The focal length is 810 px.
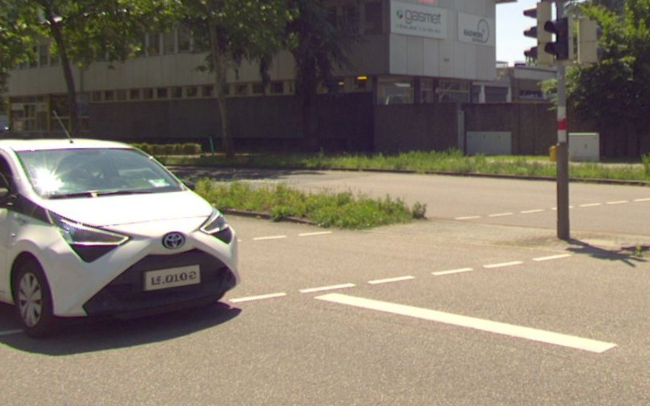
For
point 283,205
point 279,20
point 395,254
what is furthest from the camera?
point 279,20

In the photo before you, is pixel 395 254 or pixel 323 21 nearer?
pixel 395 254

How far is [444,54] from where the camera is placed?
40.2 m

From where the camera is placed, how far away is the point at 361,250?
34.8 ft

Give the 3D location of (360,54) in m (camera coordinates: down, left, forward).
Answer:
(-6.99, -1.74, 38.95)

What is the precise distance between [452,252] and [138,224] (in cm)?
403

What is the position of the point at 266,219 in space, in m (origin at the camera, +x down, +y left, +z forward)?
(0.25, 0.94, 13.91)

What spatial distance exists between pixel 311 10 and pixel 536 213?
20.4m

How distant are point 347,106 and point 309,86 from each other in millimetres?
4889

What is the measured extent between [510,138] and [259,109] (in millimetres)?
15522

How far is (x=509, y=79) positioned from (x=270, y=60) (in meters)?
25.3

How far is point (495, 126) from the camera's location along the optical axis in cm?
3583

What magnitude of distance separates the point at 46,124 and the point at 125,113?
10252 mm

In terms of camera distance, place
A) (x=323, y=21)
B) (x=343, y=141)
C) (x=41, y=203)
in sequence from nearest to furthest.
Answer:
1. (x=41, y=203)
2. (x=323, y=21)
3. (x=343, y=141)

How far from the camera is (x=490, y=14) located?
142 ft

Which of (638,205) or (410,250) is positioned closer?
(410,250)

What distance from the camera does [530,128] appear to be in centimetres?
3513

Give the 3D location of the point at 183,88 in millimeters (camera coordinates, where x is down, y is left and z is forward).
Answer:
(-6595, 8221, 49053)

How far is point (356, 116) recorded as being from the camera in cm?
4000

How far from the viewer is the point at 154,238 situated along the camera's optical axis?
7.23 m

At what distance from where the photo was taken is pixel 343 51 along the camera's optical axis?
33942 mm

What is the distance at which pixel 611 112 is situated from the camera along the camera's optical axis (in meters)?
30.3

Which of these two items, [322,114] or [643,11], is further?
[322,114]
